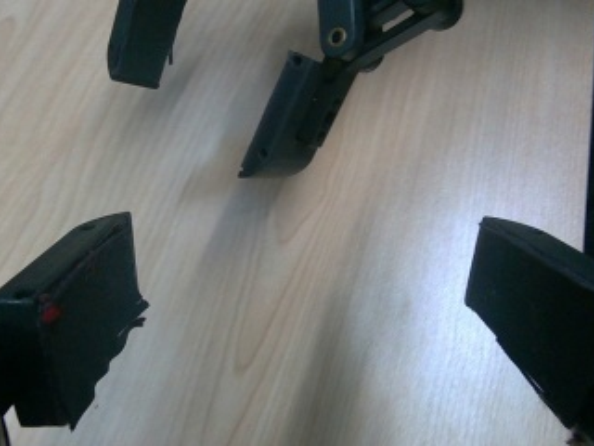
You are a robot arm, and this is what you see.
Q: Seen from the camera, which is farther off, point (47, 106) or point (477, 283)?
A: Point (47, 106).
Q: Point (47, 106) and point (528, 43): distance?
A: 27.4 centimetres.
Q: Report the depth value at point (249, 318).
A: 17.4 centimetres.
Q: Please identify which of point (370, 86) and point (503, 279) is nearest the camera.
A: Point (503, 279).
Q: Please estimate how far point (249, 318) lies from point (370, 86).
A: 13.9 centimetres.
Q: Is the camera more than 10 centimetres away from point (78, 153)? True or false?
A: True.
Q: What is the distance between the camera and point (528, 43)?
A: 23.1 centimetres.
